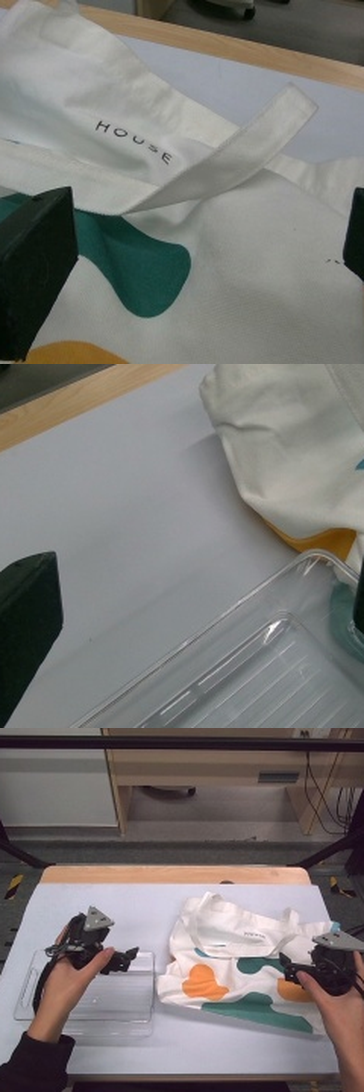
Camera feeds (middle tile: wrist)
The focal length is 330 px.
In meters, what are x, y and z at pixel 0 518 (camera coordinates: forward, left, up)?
(0.269, 0.152, 0.024)

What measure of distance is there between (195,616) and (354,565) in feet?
0.332

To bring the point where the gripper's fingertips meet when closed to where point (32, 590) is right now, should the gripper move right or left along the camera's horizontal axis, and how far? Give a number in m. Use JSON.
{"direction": "left", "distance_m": 0.042}

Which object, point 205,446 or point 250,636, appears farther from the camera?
point 205,446

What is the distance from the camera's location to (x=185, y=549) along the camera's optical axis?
0.245 m

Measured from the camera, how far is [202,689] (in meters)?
0.192

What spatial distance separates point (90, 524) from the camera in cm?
26.2

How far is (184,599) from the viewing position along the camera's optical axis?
8.80 inches

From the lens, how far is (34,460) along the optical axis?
305 mm

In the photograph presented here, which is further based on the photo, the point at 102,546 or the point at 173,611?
the point at 102,546

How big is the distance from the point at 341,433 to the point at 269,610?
14.5cm

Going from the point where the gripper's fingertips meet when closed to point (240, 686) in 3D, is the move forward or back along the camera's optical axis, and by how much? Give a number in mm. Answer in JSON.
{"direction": "forward", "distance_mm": 80}

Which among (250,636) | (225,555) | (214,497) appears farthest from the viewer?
(214,497)

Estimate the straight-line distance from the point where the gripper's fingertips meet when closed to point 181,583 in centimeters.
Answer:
12.0

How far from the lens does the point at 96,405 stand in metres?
0.378

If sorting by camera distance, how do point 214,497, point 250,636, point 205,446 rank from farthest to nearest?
1. point 205,446
2. point 214,497
3. point 250,636

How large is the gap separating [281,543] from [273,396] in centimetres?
10.9

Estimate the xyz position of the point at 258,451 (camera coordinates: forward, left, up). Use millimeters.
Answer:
(248, -57, 71)

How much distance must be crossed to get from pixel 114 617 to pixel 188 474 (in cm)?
14.0

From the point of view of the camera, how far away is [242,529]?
0.253 m

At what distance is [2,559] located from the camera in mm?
247

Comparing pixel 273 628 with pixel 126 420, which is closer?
pixel 273 628

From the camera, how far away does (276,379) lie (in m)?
0.241

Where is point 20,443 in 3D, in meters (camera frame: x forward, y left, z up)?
(0.318, 0.160, 0.102)

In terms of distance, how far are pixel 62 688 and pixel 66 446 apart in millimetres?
221

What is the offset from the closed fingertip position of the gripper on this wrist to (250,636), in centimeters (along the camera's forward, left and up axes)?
(9.5, -3.7, -5.0)

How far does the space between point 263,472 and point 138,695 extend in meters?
0.177
